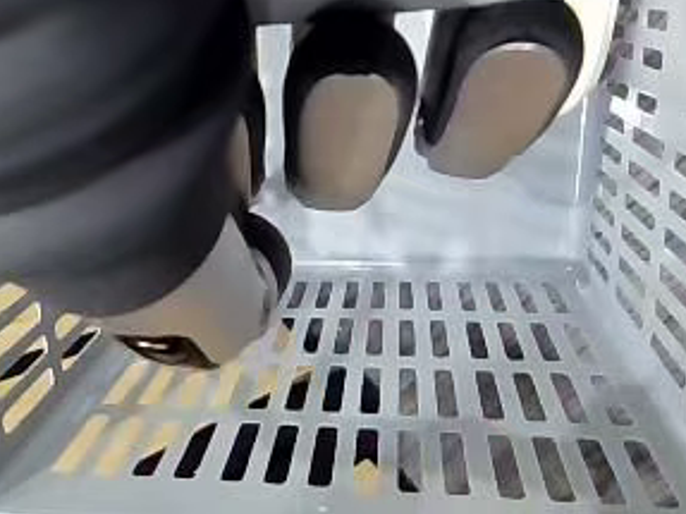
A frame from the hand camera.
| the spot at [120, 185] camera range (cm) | 6.4 |
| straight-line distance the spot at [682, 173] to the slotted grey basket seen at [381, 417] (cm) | 14.9 |
